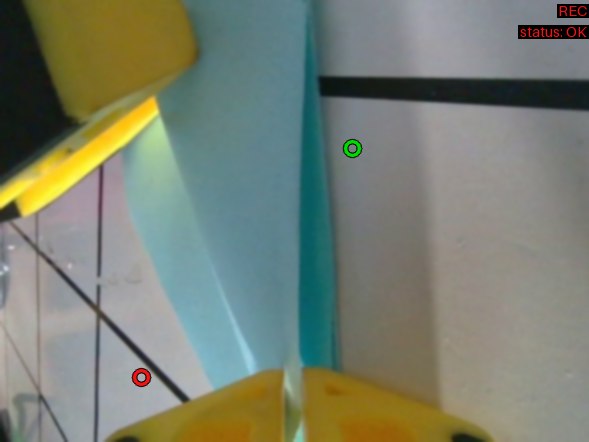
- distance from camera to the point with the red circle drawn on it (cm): 16.5
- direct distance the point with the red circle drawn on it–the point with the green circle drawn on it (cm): 12.9
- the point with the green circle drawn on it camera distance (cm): 8.7
